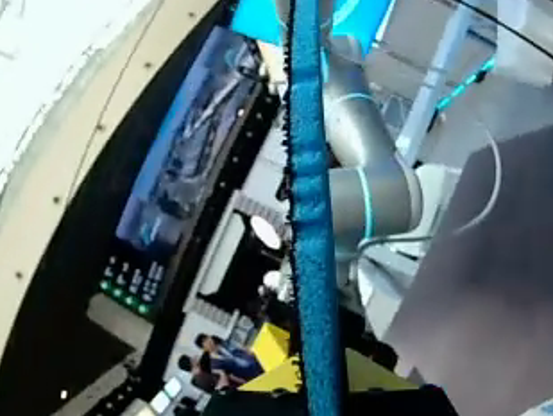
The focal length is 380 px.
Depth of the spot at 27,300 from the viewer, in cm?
Approximately 560.1 centimetres.
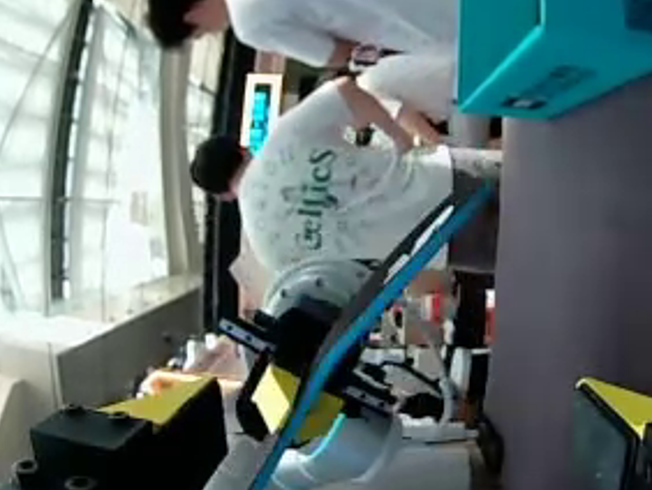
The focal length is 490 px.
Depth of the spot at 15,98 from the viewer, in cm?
Approximately 497.2 centimetres.
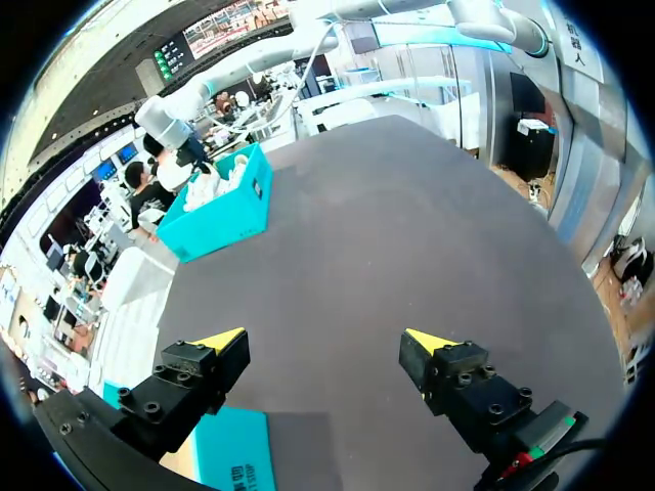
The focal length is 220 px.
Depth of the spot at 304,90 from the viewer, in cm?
Approximately 290.3 centimetres.
